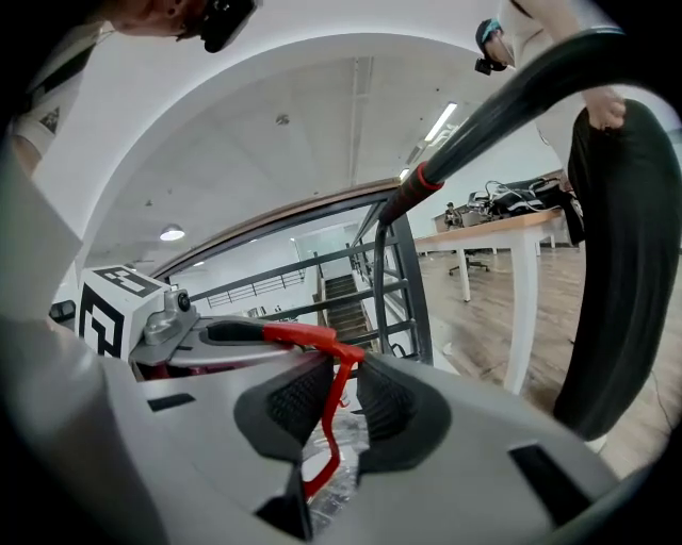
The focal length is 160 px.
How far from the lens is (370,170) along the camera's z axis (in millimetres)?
5012

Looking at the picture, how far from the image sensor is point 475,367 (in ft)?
2.274

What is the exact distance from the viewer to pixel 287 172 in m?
4.119

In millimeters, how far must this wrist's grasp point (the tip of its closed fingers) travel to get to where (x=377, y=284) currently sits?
328

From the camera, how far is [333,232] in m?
7.198

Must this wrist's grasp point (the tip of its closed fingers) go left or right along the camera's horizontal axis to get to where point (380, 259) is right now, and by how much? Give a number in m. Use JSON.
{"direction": "right", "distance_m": 0.100}

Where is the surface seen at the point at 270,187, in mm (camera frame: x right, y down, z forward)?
(-2436, -2787, 4617)

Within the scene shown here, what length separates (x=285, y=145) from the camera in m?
3.009

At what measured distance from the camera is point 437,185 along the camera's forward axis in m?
0.156

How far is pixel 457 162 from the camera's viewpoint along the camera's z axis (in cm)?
10.9

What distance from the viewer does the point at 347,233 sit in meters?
7.153

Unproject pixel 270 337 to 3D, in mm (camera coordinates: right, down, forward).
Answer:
(-70, 61, 137)

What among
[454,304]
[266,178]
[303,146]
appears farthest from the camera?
[266,178]

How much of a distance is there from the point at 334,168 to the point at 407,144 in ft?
7.566

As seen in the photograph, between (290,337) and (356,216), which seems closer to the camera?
(290,337)

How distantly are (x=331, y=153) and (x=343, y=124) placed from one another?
42.31 inches

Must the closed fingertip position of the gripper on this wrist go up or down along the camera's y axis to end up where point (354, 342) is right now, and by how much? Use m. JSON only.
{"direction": "down", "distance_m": 0.247}

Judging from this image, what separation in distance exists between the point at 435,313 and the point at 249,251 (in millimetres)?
7480

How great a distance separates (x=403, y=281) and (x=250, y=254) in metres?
7.597

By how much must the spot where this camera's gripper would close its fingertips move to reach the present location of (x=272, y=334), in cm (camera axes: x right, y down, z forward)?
(-6.0, 0.4, 2.9)

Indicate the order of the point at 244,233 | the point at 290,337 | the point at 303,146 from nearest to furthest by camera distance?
the point at 290,337 < the point at 244,233 < the point at 303,146

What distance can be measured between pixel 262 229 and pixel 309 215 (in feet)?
0.667

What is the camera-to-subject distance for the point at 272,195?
508.3 centimetres

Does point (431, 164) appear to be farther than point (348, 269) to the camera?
No

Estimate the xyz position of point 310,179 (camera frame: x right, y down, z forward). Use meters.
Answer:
(-1.133, -3.108, 4.824)
